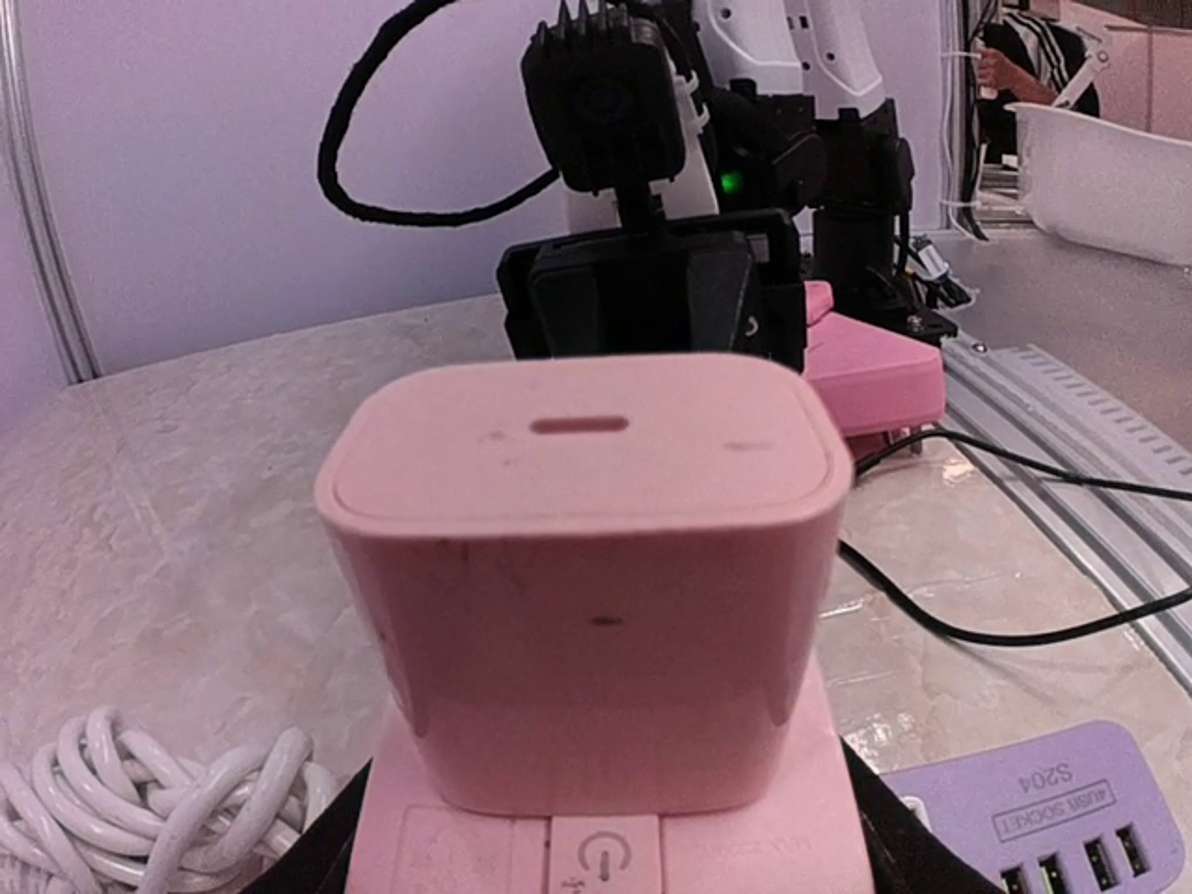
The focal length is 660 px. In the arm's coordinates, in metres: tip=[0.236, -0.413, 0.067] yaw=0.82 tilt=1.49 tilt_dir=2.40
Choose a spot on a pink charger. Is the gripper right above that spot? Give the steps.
Pink charger: at (585, 548)
Going straight down, the gripper lands at: (605, 773)
Offset right in the picture ≈ 0.005 m, ignoring height (the point only appears left of the landing spot because of the viewpoint)
Offset up in the picture ≈ -0.020 m, ignoring height (the point only appears above the landing spot because of the viewpoint)
Picture right, in the arm's axes = (cos(yaw), sin(yaw)) = (cos(0.82), sin(0.82)) = (0.682, 0.731)
Picture up, in the arm's axes = (-sin(yaw), cos(yaw)) = (-0.731, 0.682)
Move = offset right × picture right + offset up × picture up = 0.005 × (0.682, 0.731) + (-0.020) × (-0.731, 0.682) = (0.018, -0.010) m
Goal = tip + move = (0.236, -0.413) + (0.018, -0.010) = (0.254, -0.423) m
Distance to move = √(0.018² + (-0.010)²) = 0.021 m
Lined up (within 0.02 m)? 0.021 ≥ 0.02, so no
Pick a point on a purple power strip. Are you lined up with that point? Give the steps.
Purple power strip: at (1053, 814)
Going straight down, the gripper lands at: (605, 773)
Offset right in the picture ≈ 0.092 m
Offset up in the picture ≈ -0.008 m
Picture right, in the arm's axes = (cos(yaw), sin(yaw)) = (cos(0.82), sin(0.82)) = (0.682, 0.731)
Picture up, in the arm's axes = (-sin(yaw), cos(yaw)) = (-0.731, 0.682)
Move = offset right × picture right + offset up × picture up = 0.092 × (0.682, 0.731) + (-0.008) × (-0.731, 0.682) = (0.069, 0.062) m
Goal = tip + move = (0.236, -0.413) + (0.069, 0.062) = (0.305, -0.351) m
Distance to move = √(0.069² + 0.062²) = 0.093 m
Lined up (within 0.02 m)? 0.093 ≥ 0.02, so no
